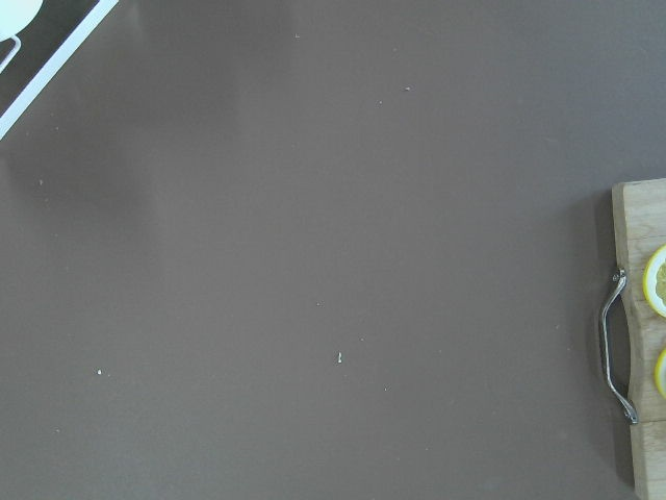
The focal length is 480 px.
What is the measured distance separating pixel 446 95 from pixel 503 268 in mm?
135

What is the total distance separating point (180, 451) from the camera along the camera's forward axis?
351 millimetres

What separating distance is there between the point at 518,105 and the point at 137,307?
319 mm

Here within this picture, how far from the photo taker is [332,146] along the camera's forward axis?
0.359m

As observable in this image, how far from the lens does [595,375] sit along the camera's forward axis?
14.06 inches

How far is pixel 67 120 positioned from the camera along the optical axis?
1.193ft

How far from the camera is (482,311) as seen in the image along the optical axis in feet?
1.172

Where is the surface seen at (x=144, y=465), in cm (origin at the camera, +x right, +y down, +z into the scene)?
(-13.7, 15.4, 35.1)

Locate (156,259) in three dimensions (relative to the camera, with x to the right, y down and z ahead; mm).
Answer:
(-131, 5, 357)

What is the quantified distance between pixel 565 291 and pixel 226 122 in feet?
0.922

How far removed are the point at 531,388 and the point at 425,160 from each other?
18.5 cm

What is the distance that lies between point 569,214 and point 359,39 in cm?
20.3

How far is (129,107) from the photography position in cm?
36.3

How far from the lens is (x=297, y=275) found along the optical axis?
13.99 inches

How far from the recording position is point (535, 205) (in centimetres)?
35.9

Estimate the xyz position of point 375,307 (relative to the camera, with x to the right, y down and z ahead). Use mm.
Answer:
(31, 40, 355)

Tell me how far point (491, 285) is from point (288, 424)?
18.0 cm

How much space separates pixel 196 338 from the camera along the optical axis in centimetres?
35.4
